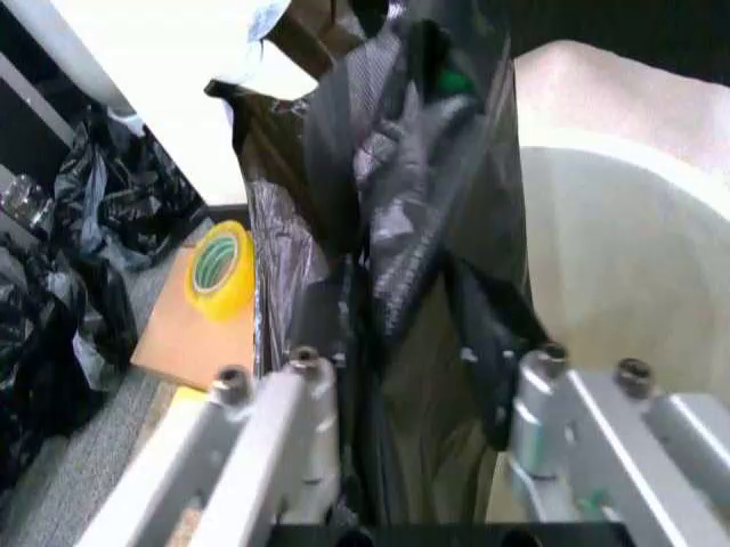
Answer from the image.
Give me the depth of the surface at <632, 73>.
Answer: Approx. 34.1 cm
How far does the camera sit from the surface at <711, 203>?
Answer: Approx. 21.4 cm
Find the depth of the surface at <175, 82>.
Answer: Approx. 53.6 cm
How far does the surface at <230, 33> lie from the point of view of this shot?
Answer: Approx. 44.9 cm
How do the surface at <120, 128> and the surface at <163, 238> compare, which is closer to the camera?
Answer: The surface at <163, 238>
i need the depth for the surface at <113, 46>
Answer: Approx. 52.3 cm
